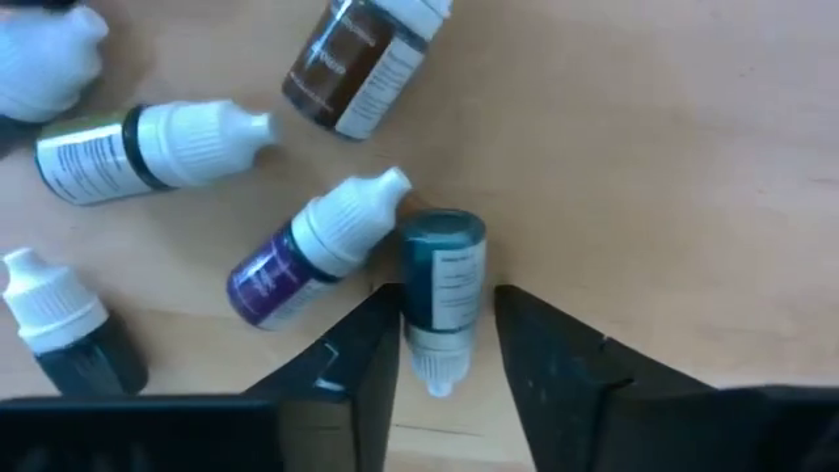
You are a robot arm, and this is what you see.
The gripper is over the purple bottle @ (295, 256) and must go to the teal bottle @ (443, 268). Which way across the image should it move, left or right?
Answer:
right
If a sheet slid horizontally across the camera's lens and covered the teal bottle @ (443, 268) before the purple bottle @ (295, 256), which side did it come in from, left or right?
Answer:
right
